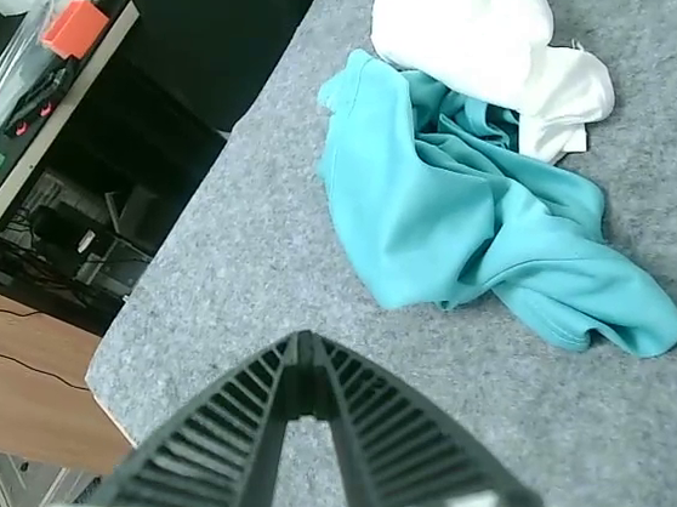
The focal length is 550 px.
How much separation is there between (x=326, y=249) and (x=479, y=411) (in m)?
0.153

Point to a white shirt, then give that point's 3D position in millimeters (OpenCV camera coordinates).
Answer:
(491,45), at (81, -109, 288)

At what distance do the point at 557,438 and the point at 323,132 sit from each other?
28.3 cm

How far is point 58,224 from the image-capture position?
1491mm

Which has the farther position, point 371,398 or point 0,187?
point 0,187

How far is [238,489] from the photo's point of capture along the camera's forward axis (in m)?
0.085

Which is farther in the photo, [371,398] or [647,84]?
[647,84]

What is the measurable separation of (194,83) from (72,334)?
747mm

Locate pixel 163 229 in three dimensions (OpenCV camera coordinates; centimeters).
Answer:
(-50.8, -6.9, 159.4)

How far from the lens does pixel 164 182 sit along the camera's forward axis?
1.073 m

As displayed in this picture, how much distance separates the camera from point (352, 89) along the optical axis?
0.341 m

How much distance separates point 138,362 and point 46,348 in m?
1.029

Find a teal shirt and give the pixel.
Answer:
(466, 215)

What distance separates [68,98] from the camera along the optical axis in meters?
0.927

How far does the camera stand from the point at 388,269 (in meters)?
0.241

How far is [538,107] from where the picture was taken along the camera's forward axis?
265 mm

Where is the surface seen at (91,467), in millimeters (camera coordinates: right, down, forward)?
(-664, 576, 1486)

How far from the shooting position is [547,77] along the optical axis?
0.269 m

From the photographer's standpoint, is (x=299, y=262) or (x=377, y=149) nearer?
(x=377, y=149)
